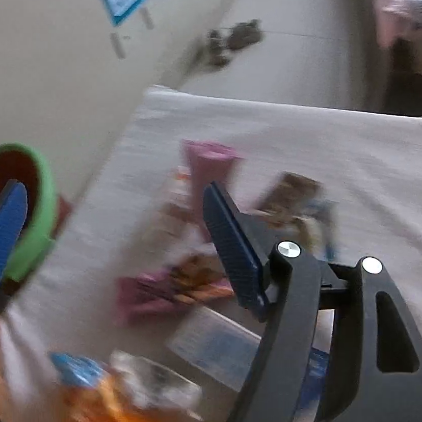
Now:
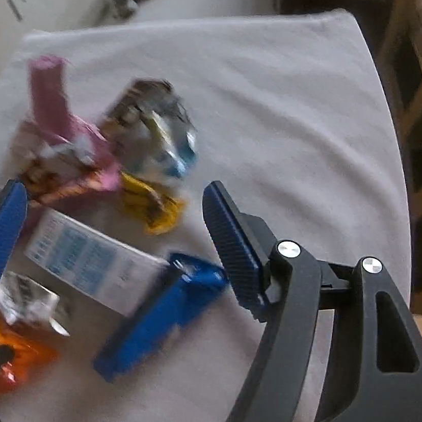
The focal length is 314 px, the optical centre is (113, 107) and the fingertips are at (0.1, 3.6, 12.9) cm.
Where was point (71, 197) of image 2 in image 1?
[226, 296]
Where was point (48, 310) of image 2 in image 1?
[188, 399]
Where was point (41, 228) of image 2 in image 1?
[190, 323]
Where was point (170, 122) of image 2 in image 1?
[320, 225]
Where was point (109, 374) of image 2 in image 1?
out of view
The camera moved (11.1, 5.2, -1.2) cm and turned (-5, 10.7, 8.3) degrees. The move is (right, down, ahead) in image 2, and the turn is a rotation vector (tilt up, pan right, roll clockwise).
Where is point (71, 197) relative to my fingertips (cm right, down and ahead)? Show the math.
Match in image 1: (226, 296)
Lens distortion: too large to triangulate
Depth ~ 26.5 cm
Right of the camera ~ -3.7 cm
Down from the camera ~ 7.8 cm
Offset = (right, down, depth) - fingertips = (-3.7, 7.8, 26.5) - (0.1, 3.6, 12.9) = (-3.8, 4.2, 13.6) cm
Between the fingers? no
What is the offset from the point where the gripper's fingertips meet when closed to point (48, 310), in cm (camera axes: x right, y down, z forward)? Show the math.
Match in image 1: (188, 399)
Lens distortion: too large to triangulate
Depth ~ 20.7 cm
Right of the camera ~ -5.2 cm
Down from the camera ~ 16.0 cm
Offset = (right, down, depth) - fingertips = (-5.2, 16.0, 20.7) - (0.1, 3.6, 12.9) = (-5.3, 12.4, 7.8) cm
Between the fingers? no
